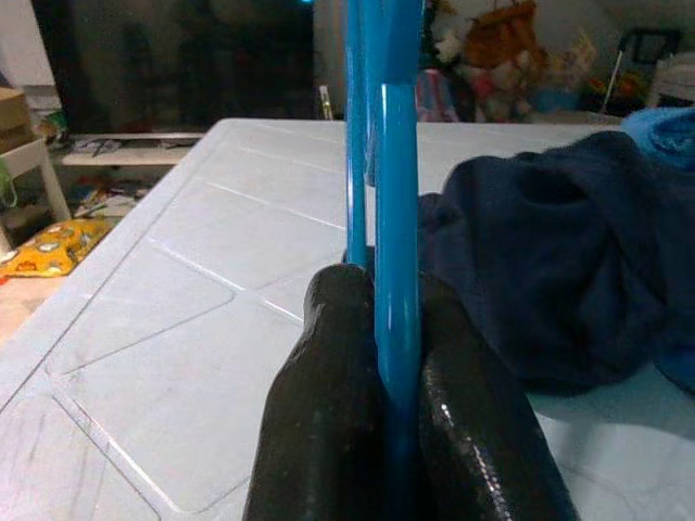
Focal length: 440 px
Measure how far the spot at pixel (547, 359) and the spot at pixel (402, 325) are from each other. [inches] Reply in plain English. The spot at pixel (547, 359) and the spot at pixel (402, 325) sit about 6.4 in from each other.
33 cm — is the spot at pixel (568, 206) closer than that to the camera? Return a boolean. True
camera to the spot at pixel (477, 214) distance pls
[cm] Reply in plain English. The depth of the spot at pixel (477, 214) is 20.6 cm.
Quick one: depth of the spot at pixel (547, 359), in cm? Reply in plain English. The spot at pixel (547, 359) lies at roughly 19.9 cm from the camera.
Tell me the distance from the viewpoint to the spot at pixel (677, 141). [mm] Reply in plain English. Relative to the camera, the spot at pixel (677, 141) sits at a depth of 301 mm.
